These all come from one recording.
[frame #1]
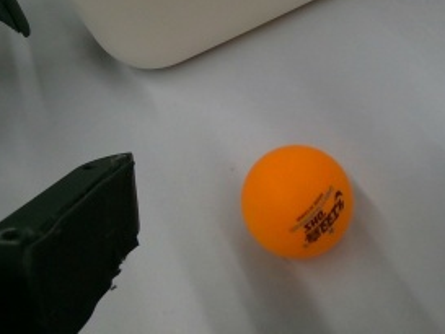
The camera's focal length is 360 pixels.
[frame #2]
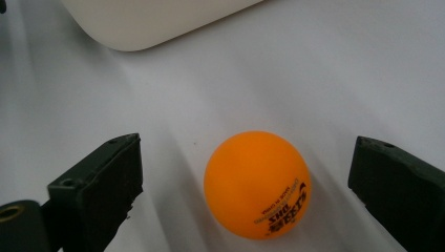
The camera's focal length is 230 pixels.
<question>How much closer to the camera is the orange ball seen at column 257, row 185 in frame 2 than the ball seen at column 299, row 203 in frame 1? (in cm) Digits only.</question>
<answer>3.9</answer>
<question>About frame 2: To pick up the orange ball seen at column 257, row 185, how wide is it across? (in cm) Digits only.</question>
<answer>3.7</answer>
